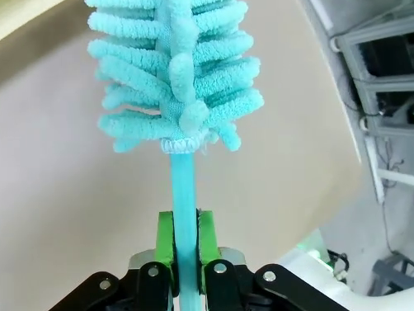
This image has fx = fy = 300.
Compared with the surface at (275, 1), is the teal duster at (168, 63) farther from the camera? Nope
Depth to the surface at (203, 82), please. Close to 10.6 centimetres.
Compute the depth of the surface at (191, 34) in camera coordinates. 9.4 centimetres or so.
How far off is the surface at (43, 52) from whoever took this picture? Roughly 29.3 centimetres from the viewpoint.
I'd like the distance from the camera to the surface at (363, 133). Close to 163.2 centimetres.
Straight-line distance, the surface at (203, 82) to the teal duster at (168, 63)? My estimate is 1.5 centimetres.
